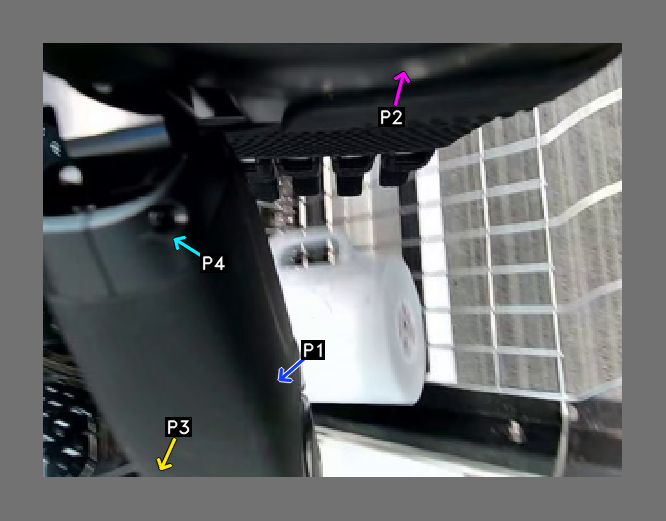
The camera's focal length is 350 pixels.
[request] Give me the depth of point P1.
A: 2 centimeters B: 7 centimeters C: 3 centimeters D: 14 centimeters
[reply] B
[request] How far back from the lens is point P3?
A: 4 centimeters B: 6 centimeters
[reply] B
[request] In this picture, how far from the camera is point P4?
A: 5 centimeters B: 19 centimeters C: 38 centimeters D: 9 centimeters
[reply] A
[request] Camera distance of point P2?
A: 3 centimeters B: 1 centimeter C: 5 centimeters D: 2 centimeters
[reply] C
